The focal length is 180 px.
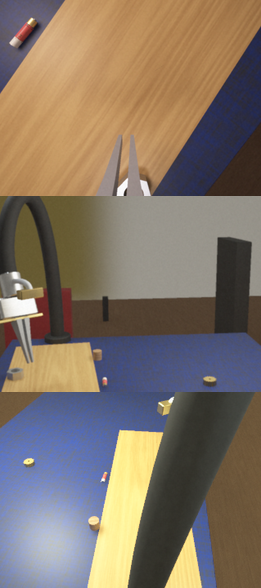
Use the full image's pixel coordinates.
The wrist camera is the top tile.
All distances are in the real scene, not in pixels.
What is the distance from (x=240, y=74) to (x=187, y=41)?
0.277 feet

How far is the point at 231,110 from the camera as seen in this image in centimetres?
23.1

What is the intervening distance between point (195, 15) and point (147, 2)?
0.067 metres

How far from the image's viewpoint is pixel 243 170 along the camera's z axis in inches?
38.66

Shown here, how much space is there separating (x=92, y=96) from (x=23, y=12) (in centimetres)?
15.0

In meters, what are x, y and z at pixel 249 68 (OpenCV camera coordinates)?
(0.159, -0.040, 0.233)

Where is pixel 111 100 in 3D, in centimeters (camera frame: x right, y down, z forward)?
(-2.6, 0.4, 23.3)

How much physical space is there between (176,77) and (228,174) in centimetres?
101.0

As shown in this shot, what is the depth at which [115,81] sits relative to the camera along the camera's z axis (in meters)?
0.234

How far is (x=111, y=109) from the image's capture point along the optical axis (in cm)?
23.3

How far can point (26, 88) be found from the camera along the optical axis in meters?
0.236

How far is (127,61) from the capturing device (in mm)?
235

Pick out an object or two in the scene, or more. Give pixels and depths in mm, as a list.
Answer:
- nut (123, 186): 208 mm
- battery (24, 33): 230 mm

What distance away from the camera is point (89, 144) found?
0.758 ft

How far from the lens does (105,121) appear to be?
0.232 m
